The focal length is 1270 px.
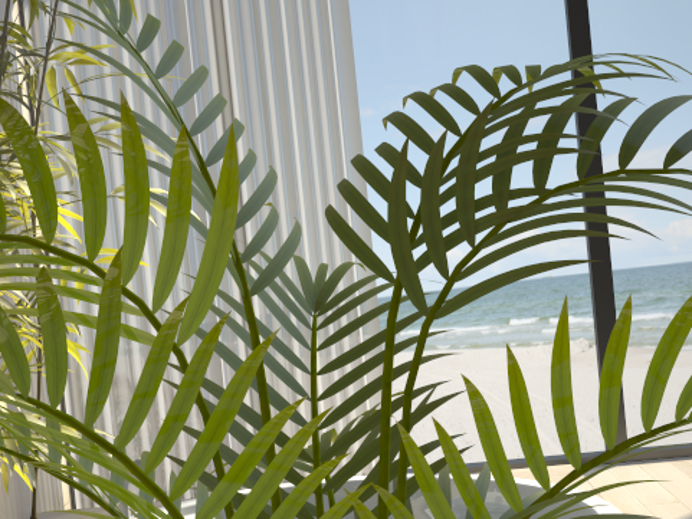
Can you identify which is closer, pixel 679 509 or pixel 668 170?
pixel 668 170

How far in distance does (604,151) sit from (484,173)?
1411cm

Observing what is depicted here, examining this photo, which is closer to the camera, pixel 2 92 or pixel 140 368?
pixel 2 92

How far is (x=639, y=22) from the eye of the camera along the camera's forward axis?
14780 mm

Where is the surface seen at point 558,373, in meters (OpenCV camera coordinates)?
(0.16, 0.09, 0.98)

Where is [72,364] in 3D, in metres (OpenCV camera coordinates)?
(-1.01, 0.39, 4.70)

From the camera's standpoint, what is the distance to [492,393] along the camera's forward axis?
1510 centimetres

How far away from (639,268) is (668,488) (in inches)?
427

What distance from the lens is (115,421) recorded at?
469 centimetres

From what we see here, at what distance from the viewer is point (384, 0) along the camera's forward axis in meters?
15.0

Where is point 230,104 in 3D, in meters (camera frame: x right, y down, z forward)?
(-0.42, -0.57, 4.64)

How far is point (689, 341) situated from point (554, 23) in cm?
401

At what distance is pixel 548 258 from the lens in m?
15.0

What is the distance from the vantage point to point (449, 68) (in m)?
15.0

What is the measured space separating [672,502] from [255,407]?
5.02ft

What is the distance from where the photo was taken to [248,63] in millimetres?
4655

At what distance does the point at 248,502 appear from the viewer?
3.27ft

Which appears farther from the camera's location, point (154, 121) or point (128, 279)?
point (154, 121)

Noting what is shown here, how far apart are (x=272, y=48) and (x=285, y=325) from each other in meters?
3.45

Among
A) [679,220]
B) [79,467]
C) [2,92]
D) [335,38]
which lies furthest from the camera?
[679,220]

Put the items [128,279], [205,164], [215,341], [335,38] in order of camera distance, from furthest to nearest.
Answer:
[335,38]
[205,164]
[128,279]
[215,341]

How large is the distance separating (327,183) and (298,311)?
129 inches

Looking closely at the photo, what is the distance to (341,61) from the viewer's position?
4678 millimetres
